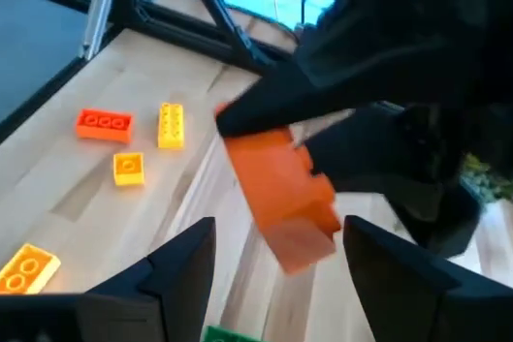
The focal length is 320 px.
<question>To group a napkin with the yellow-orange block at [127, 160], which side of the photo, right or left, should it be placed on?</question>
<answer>left</answer>
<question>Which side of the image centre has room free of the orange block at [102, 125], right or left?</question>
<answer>right</answer>
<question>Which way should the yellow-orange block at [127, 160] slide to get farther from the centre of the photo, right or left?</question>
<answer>left</answer>
